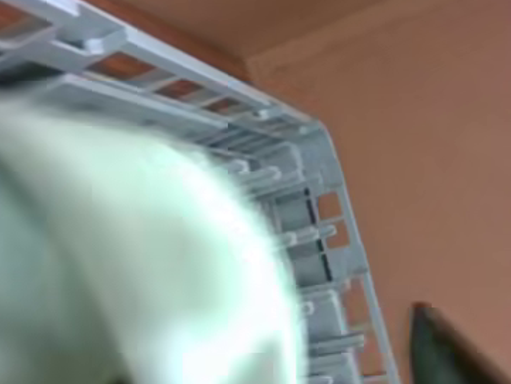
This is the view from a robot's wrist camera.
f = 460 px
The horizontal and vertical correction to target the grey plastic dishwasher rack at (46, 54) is 117 millimetres left and 28 millimetres up.
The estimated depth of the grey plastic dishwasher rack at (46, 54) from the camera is 198 millimetres.
